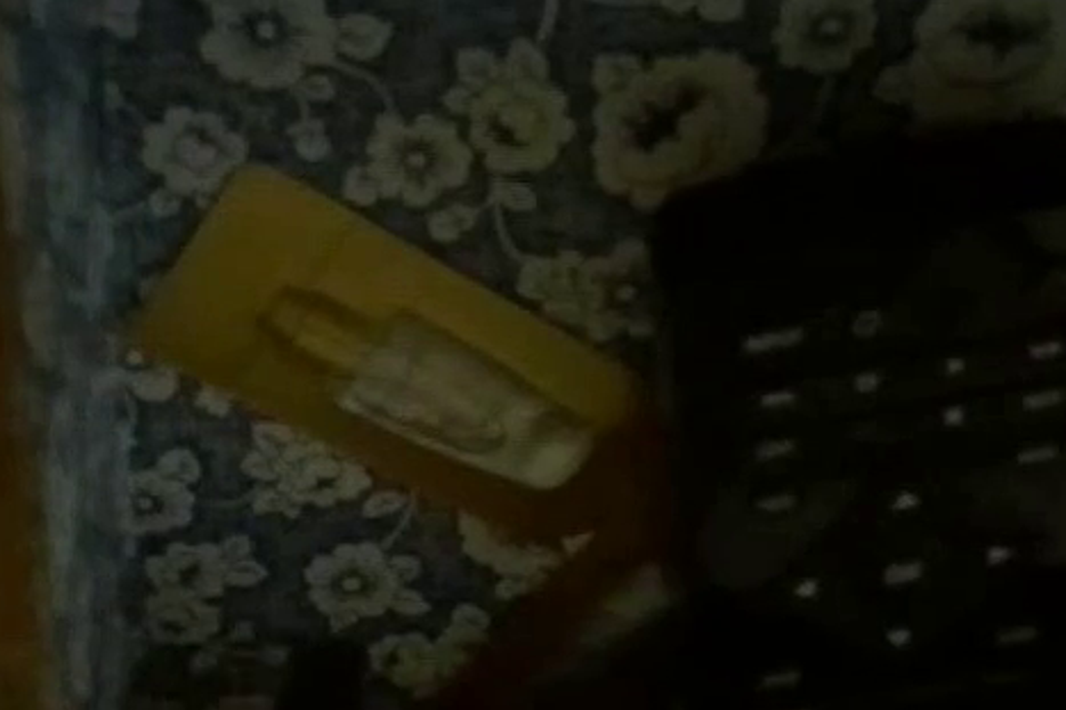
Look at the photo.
> How long is the yellow card at (261, 272), in centimeters?
7.1 cm.
> distance the yellow card at (261, 272) and the remote at (900, 542)
Use centimeters.
8.4 cm.
> Depth reading at the remote at (900, 542), in centimeters?
20.4 cm.
